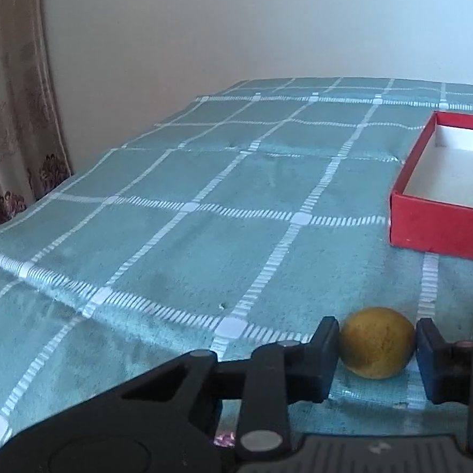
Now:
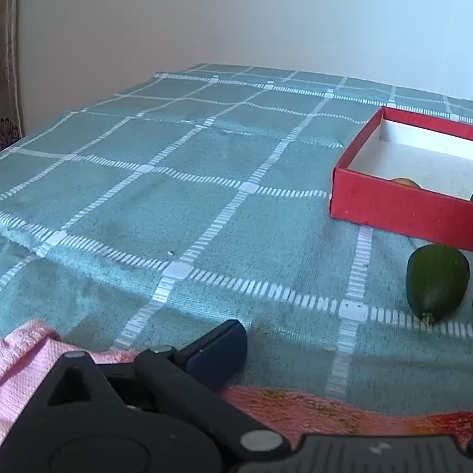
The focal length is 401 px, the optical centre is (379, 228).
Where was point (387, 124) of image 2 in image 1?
[442, 130]
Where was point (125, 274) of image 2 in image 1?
[175, 335]
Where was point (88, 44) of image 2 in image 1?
[124, 73]
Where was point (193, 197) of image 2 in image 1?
[242, 236]
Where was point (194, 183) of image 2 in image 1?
[243, 219]
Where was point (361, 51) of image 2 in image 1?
[404, 49]
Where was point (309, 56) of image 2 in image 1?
[352, 59]
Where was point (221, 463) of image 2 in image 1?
on the gripper
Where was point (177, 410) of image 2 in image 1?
on the gripper
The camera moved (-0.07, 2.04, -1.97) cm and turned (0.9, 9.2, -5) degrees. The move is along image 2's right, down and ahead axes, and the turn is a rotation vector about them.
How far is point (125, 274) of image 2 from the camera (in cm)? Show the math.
In image 1: (175, 335)
Lens distortion: too large to triangulate
Depth by eye ≈ 17.1 cm
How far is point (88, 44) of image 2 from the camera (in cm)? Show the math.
In image 1: (124, 73)
Lens distortion: too large to triangulate
Depth by eye ≈ 69.3 cm
